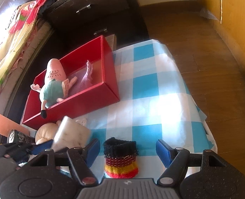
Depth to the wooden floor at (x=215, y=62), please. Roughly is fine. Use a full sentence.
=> From where the picture was taken, the wooden floor at (x=215, y=62) is about 0.51m away.
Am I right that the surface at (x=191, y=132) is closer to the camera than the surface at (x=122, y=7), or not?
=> yes
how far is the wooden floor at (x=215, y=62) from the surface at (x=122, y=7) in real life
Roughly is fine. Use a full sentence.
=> The real-world distance between the surface at (x=122, y=7) and the wooden floor at (x=215, y=62) is approximately 0.53m.
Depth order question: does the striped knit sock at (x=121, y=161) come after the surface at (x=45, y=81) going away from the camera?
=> no
